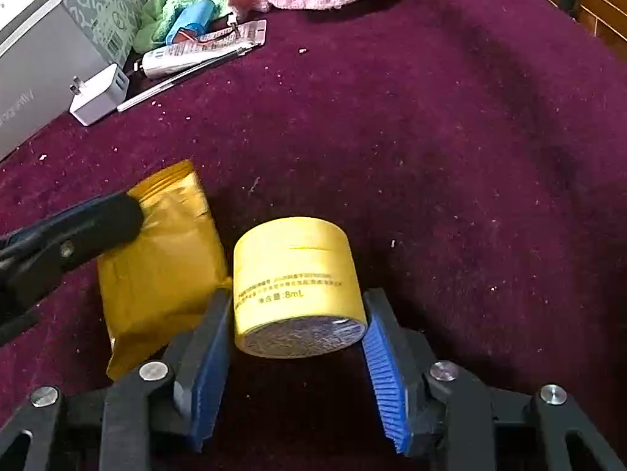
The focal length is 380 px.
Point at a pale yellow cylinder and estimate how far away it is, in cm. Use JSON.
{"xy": [296, 284], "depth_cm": 9.9}
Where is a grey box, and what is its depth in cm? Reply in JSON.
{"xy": [85, 29], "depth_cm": 26.7}
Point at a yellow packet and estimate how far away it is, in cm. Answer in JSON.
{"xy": [160, 281], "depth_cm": 13.1}
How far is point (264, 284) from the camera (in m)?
0.101
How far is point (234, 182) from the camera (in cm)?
18.1
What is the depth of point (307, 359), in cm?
12.2
